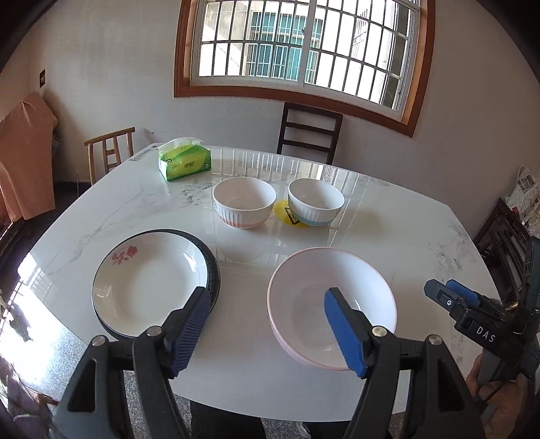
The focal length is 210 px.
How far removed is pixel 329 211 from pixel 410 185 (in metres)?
1.246

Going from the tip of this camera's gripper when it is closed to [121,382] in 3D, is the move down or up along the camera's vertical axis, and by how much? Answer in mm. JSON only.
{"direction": "down", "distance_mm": 27}

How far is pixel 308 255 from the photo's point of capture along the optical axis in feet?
0.797

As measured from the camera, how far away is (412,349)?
0.199ft

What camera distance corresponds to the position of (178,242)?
288 millimetres

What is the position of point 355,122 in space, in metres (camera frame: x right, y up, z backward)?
(0.513, 0.639, -0.984)

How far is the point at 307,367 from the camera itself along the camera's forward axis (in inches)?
8.16

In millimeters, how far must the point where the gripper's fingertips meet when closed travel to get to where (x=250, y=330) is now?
139

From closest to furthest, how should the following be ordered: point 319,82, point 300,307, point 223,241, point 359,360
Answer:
point 359,360, point 300,307, point 223,241, point 319,82

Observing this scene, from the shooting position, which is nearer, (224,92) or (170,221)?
(170,221)

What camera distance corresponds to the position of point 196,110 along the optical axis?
3.417 feet

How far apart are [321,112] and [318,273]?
1.043 meters

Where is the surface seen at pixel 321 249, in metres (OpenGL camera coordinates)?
(0.067, -0.020, -0.247)

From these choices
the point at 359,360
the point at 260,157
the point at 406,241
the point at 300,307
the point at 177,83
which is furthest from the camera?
the point at 177,83

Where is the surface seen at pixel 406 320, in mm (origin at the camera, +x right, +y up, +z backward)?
(225, -139, -256)

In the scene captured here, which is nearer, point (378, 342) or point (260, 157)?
point (378, 342)

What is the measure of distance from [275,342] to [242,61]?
145.0cm

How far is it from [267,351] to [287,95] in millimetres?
1158

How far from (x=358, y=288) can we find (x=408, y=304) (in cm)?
14.0

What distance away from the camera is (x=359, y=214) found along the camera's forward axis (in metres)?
0.459

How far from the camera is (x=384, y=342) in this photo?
2.52 inches

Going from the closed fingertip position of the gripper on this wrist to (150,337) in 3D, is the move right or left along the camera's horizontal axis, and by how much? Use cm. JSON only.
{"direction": "left", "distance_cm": 4.6}

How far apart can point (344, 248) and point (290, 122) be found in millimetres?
930

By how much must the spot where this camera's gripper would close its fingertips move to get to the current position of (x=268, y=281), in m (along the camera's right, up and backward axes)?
(0.003, -0.035, -0.168)

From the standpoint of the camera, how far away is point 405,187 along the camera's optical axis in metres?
1.180

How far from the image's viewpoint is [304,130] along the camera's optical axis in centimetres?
105.0

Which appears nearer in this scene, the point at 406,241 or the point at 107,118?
the point at 406,241
